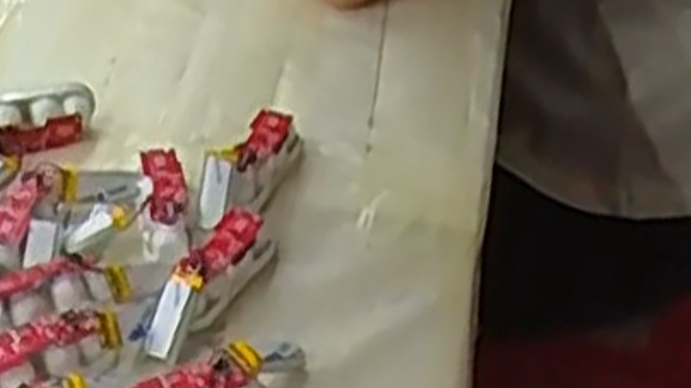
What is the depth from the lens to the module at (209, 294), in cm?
49.0
